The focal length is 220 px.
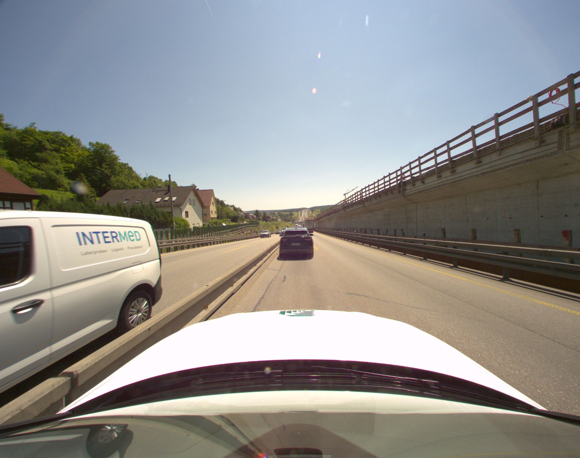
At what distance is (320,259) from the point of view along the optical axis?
411 inches

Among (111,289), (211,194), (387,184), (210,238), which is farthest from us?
(211,194)

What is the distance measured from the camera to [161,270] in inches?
153

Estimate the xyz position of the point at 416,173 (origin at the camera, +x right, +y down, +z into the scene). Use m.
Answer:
(8.42, -3.67, 14.98)

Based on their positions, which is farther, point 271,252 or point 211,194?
point 211,194

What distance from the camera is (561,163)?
731 centimetres

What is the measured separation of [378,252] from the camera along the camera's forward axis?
13130mm

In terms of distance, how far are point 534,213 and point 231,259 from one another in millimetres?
13363

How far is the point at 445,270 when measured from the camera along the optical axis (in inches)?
288

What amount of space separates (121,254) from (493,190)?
14296 millimetres

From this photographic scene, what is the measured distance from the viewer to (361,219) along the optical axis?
31.8m

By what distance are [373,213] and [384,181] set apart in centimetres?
755

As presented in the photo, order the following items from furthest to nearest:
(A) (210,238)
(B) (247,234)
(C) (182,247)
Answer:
(B) (247,234), (A) (210,238), (C) (182,247)

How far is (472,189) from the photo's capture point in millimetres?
11407

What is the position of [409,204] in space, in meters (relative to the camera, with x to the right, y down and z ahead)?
(9.64, -1.88, 18.19)

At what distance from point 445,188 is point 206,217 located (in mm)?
54972

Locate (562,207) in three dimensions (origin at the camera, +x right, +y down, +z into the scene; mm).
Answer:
(9666, -718, 7815)

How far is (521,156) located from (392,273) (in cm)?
681

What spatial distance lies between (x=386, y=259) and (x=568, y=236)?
546 cm

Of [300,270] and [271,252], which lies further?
[271,252]

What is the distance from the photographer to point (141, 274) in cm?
338

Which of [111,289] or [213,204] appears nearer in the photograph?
[111,289]

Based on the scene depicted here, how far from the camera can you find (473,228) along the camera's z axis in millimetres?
11742
